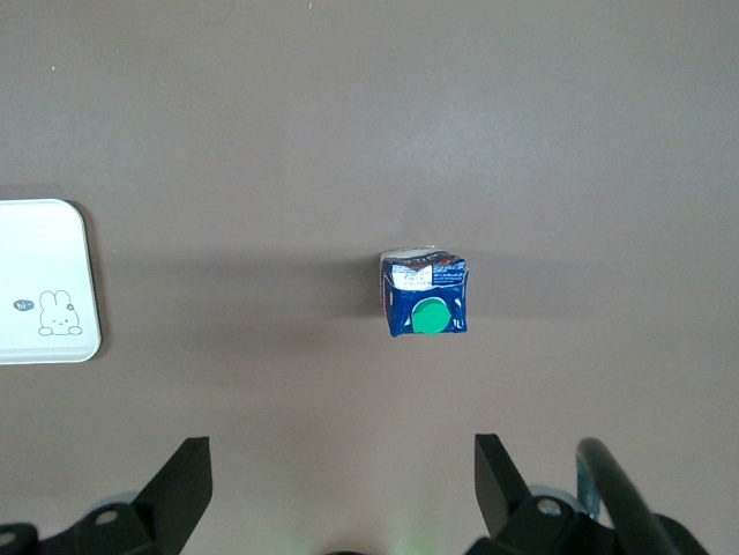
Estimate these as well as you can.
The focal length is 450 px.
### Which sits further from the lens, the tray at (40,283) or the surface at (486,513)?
tray at (40,283)

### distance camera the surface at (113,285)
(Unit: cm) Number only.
59.9

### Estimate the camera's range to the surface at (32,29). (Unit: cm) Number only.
54.0

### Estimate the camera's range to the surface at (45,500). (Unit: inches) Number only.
26.2

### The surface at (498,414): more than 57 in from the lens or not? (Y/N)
N

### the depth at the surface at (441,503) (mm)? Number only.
654

